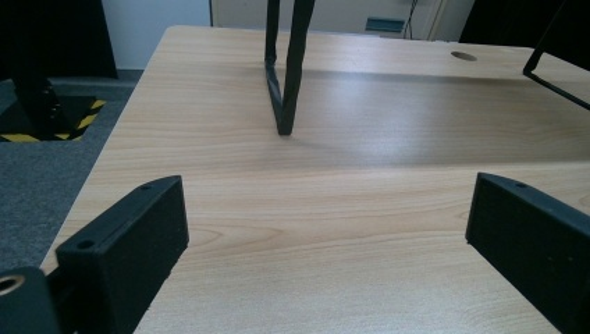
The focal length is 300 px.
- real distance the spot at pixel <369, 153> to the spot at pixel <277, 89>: 0.152 metres
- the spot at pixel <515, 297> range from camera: 0.192 metres
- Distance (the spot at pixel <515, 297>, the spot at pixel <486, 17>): 1.669 metres
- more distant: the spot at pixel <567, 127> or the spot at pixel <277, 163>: the spot at pixel <567, 127>
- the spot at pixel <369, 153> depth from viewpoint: 0.303 metres
